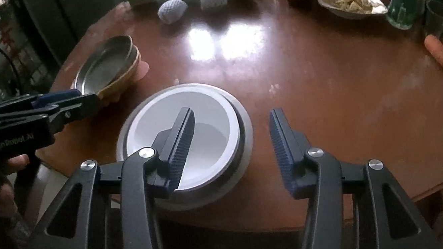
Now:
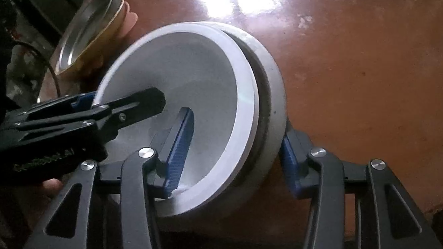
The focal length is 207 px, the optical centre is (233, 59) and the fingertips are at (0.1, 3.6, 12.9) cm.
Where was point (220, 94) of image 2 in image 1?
[213, 132]
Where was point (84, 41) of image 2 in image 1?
[97, 75]
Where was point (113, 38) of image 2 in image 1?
[128, 81]
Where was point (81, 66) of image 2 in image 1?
[101, 98]
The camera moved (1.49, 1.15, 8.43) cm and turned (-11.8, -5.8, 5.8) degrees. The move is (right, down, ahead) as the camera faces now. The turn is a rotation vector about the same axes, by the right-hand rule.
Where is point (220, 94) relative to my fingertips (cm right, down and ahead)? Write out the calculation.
Match in image 1: (213, 132)
Lens distortion: too large to triangulate
Estimated depth ≈ 12.7 cm
Right of the camera = (x - centre x) * depth / focal length = (220 - 233) * 12.7 / 207 = -0.8 cm
Down from the camera = (y - centre y) * depth / focal length = (94 - 59) * 12.7 / 207 = 2.1 cm
Offset = (right, down, depth) - fingertips = (-0.8, 2.1, 12.7) - (0.1, 3.6, 12.9) = (-0.9, -1.5, -0.2) cm
Between the fingers? maybe
